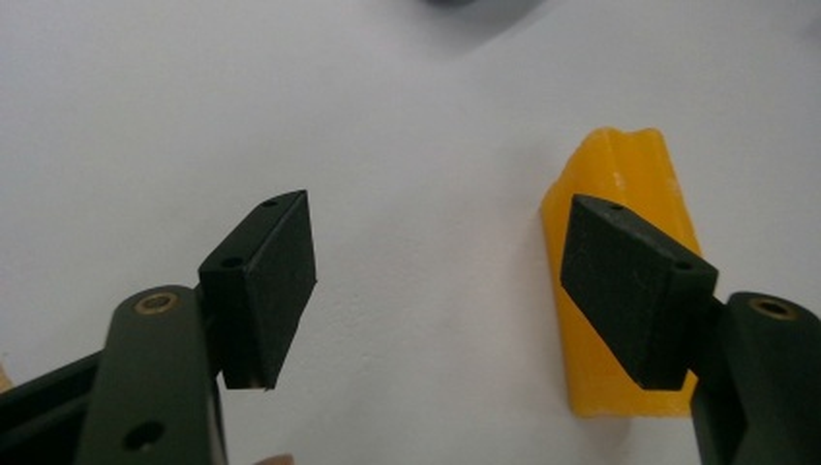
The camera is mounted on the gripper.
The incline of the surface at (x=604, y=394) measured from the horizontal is 90°.
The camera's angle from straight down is 25°.
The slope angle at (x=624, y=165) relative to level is 5°.
